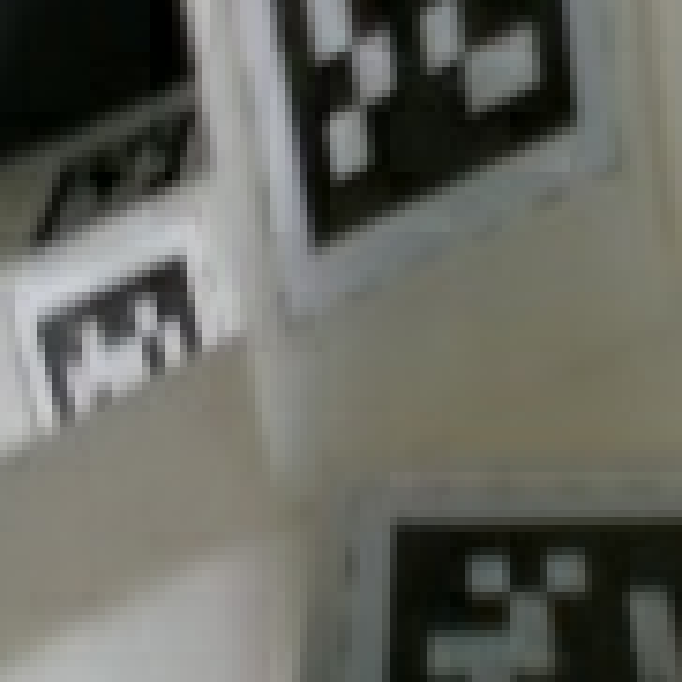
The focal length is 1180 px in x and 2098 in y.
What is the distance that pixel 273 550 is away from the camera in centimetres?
9.4

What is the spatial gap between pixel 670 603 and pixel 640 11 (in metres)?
0.029

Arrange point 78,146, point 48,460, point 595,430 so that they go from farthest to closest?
point 78,146, point 48,460, point 595,430

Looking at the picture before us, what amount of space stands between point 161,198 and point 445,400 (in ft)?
0.266

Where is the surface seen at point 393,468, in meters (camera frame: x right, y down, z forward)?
(0.004, 0.006, 0.095)

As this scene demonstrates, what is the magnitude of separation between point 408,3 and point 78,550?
1.55 inches

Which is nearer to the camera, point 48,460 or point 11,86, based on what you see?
point 48,460

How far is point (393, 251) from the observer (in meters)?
0.092

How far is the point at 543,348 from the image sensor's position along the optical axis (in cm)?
9.3

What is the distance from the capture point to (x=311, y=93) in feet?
0.295

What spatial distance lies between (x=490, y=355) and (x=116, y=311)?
87mm

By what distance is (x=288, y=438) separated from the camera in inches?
3.73

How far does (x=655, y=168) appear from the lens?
0.299ft

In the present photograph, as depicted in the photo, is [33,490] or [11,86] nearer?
[33,490]

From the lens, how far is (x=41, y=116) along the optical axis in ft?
0.622

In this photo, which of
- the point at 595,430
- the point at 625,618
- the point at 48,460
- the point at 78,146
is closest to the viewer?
the point at 625,618

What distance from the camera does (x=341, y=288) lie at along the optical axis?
0.303 feet

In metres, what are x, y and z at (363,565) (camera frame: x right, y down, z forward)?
(0.001, 0.008, 0.077)

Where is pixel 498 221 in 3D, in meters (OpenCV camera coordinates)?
(0.012, -0.005, 0.091)

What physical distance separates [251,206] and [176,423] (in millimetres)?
25

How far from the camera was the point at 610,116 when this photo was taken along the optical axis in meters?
0.089

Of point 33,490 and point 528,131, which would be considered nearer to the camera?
point 528,131

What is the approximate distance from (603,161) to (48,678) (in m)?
0.049
